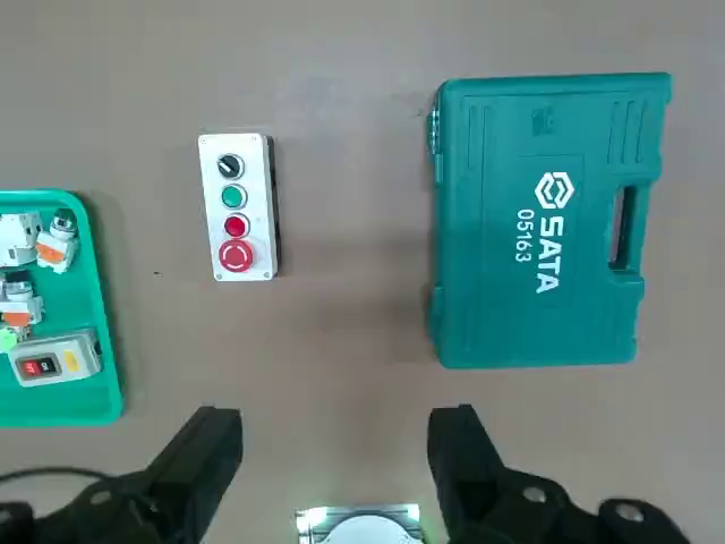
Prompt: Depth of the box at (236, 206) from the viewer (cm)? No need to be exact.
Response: 49

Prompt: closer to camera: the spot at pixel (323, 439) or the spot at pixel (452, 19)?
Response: spot at pixel (452, 19)

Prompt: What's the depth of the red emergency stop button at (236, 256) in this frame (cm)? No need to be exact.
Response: 50

